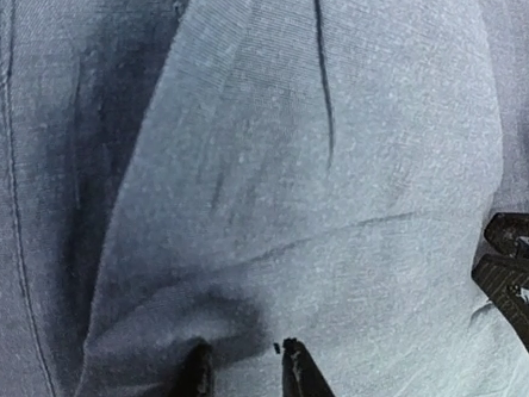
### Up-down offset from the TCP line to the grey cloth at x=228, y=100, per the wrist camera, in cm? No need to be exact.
6 cm up

